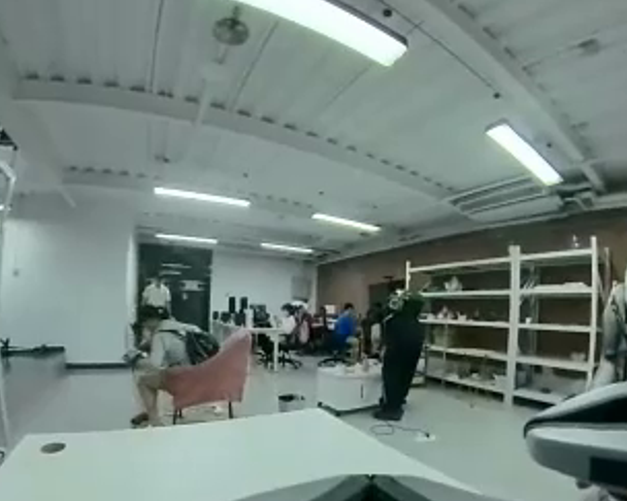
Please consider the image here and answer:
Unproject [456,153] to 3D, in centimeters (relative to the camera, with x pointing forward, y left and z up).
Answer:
(327.4, -156.1, 114.4)

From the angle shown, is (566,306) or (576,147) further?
(566,306)

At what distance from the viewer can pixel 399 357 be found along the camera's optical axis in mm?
2735

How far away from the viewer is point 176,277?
219.93 inches

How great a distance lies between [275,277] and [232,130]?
333.4 centimetres

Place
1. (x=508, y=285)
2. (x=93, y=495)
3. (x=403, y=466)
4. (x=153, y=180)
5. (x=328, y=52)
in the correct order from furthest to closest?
(x=153, y=180) > (x=508, y=285) > (x=328, y=52) > (x=403, y=466) > (x=93, y=495)

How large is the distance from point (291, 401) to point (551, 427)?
2791mm

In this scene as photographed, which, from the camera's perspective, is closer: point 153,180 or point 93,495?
point 93,495

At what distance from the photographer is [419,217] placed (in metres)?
5.166

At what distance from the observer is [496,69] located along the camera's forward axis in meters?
1.750

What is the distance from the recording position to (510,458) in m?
1.702

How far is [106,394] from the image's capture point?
3.269 m

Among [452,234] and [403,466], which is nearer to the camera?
[403,466]

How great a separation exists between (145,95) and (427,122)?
2.593m

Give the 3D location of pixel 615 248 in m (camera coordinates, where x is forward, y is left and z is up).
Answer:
(2.707, -3.535, 0.214)

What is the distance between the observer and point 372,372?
316.9 centimetres

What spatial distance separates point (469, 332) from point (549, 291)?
1445 mm

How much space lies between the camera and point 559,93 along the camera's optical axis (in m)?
1.997

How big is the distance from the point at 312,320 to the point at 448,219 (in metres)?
2.941

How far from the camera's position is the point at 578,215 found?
10.544 ft

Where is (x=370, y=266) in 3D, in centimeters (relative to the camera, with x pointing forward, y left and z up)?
(564.6, -103.4, -28.9)

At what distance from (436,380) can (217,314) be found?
400.1 cm

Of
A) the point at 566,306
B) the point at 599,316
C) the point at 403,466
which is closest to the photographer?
the point at 403,466
